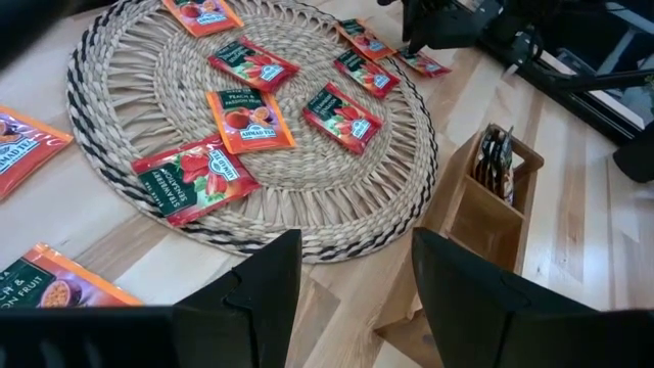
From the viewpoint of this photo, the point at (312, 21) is 43.8 cm away.
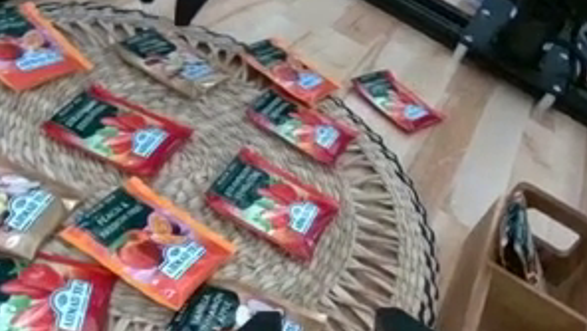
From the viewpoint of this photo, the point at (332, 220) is 42.1 cm away.
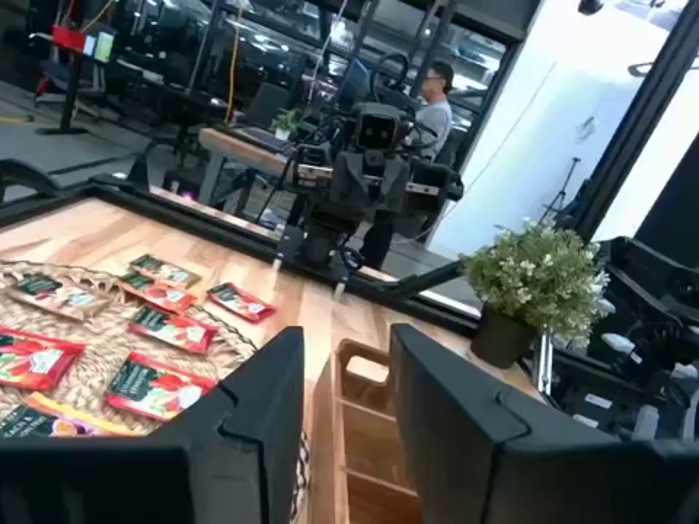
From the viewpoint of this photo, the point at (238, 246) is 73.9 cm away.
